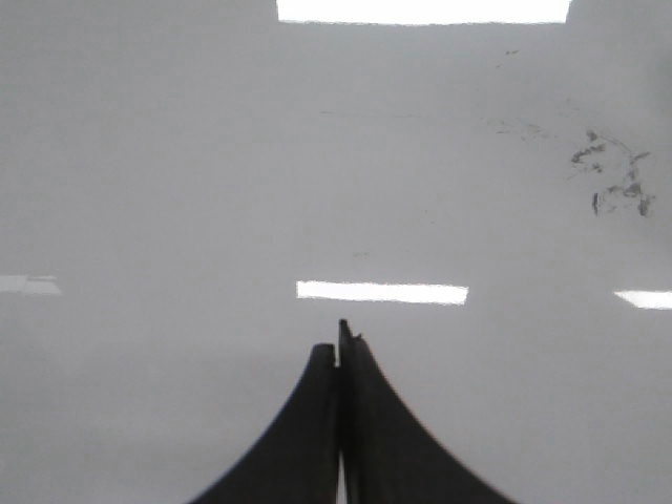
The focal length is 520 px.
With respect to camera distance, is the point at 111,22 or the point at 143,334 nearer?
the point at 143,334

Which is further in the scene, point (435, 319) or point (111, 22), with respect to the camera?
point (111, 22)

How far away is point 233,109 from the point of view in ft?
1.172

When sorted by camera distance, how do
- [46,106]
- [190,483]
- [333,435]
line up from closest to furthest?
[333,435] < [190,483] < [46,106]

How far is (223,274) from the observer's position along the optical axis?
33.9 cm

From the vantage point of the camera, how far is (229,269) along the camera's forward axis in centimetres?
34.0

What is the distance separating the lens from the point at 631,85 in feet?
1.159

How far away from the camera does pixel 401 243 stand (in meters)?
0.340

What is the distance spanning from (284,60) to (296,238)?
0.126 m

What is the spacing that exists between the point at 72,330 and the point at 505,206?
293mm

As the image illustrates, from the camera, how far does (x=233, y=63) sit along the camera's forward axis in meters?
0.362

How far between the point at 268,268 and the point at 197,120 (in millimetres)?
114

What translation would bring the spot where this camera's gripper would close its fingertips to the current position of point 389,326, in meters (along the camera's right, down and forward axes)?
(0.033, 0.023, 0.216)

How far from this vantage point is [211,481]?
321 millimetres

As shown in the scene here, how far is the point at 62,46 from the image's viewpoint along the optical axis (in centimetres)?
36.8

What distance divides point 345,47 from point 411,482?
0.340 m

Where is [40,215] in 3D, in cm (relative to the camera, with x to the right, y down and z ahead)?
(-19.6, -1.6, 34.9)

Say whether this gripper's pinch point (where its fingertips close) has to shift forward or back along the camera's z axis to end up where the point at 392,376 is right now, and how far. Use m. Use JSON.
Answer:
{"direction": "forward", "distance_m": 0.211}

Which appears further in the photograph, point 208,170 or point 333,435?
point 208,170

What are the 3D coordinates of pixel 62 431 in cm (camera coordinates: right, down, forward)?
(-17.0, 12.0, 32.8)

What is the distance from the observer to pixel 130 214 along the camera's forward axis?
1.139 ft

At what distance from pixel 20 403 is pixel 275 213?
0.201 m

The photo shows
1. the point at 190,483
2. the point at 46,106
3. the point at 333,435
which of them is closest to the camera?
the point at 333,435

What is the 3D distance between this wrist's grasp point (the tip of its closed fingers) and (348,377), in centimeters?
2.2

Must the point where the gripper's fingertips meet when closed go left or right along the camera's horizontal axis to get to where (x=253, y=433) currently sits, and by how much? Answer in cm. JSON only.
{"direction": "left", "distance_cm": 5.2}

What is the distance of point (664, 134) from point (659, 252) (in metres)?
0.080

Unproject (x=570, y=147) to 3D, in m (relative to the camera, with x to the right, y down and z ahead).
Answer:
(0.159, -0.062, 0.348)
